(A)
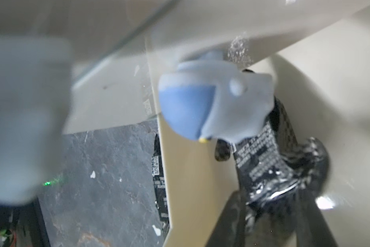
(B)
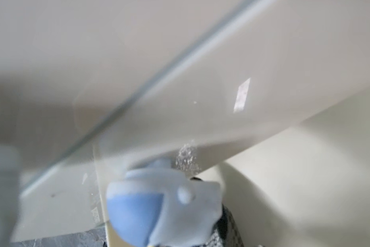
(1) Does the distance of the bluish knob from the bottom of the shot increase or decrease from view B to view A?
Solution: Increase
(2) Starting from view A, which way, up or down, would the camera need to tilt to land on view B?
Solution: Up
